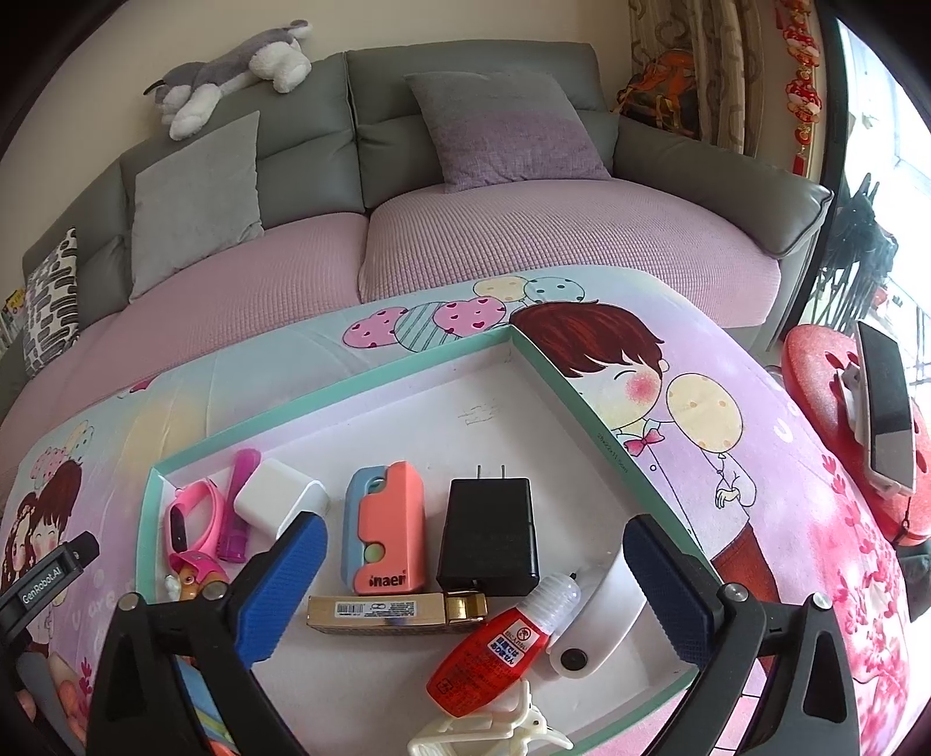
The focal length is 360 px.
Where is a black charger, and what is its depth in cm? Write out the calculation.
Location: (489, 537)
Opposite edges: (443, 531), (535, 531)
Size in pixels = 535 - 443 = 92 px
True size ≈ 3.9 cm
Distance = focal length * true size / size in pixels = 360 * 3.9 / 92 = 15.3 cm
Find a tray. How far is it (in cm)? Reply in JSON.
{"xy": [483, 400], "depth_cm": 23.4}
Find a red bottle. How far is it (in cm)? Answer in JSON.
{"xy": [499, 652], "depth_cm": 11.4}
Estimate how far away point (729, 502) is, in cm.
16.0
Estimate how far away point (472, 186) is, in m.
0.632
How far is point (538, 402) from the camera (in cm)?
22.9
